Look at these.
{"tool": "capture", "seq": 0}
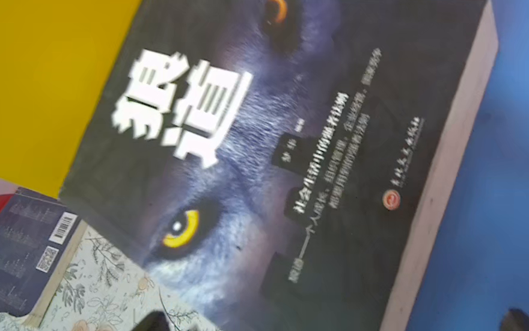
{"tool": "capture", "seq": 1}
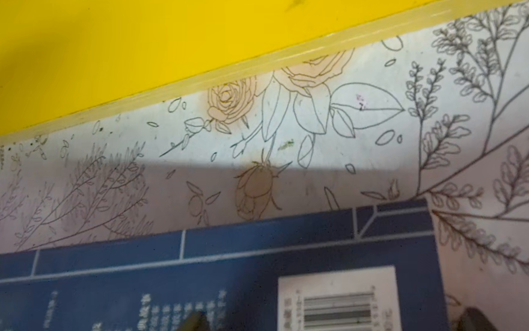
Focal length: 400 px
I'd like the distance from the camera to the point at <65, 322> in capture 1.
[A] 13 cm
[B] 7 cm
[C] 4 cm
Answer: [A] 13 cm
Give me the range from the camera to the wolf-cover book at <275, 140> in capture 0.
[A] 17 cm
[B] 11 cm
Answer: [A] 17 cm
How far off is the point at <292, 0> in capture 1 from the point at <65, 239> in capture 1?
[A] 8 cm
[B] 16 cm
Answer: [B] 16 cm
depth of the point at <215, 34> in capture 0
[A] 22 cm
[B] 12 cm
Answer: [A] 22 cm
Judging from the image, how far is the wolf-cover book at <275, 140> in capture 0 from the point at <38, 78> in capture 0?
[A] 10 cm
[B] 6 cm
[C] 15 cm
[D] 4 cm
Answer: [C] 15 cm
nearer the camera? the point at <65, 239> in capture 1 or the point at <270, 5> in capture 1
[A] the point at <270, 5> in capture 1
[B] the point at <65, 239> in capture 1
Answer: [A] the point at <270, 5> in capture 1
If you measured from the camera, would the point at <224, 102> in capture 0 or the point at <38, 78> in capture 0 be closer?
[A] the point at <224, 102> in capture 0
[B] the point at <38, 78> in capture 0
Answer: [A] the point at <224, 102> in capture 0
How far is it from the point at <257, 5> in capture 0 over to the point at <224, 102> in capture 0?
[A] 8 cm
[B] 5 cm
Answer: [B] 5 cm
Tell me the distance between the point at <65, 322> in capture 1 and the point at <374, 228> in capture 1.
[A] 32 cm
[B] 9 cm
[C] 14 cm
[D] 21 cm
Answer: [B] 9 cm
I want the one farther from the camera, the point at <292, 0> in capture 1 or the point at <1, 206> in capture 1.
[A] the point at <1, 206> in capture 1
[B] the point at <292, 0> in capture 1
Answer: [A] the point at <1, 206> in capture 1
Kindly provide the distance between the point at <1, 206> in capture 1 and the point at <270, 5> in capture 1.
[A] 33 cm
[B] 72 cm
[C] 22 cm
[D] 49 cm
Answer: [C] 22 cm
